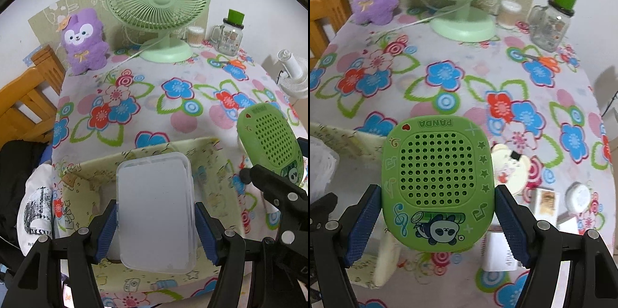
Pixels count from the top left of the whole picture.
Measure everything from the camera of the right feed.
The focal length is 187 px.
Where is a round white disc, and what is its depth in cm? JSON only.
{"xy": [578, 196], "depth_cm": 23.1}
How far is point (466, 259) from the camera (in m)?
0.217
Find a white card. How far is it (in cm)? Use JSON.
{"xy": [500, 254], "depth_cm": 19.8}
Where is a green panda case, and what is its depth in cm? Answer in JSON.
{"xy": [438, 181], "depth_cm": 11.3}
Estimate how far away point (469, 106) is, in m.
0.313
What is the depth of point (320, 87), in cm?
33.2
